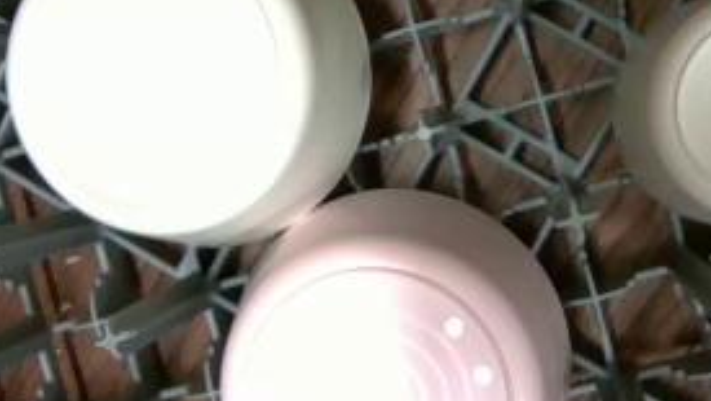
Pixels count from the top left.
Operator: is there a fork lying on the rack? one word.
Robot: no
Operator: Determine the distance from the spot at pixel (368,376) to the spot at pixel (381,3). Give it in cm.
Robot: approx. 15.1 cm
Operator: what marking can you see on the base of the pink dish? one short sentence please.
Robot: it has faint curved rings and a couple of small white dots.
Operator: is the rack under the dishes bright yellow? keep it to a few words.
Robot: no, it's grey
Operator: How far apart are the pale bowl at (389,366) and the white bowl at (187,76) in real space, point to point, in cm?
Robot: approx. 10.4 cm
